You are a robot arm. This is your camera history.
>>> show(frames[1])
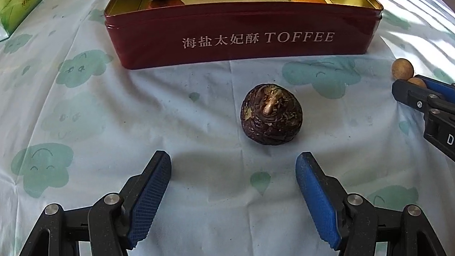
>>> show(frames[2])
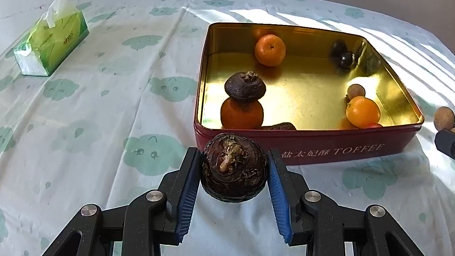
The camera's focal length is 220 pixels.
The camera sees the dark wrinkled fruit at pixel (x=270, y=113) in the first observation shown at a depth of 4.7 inches.
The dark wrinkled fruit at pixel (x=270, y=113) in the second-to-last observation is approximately 1.4 inches in width.
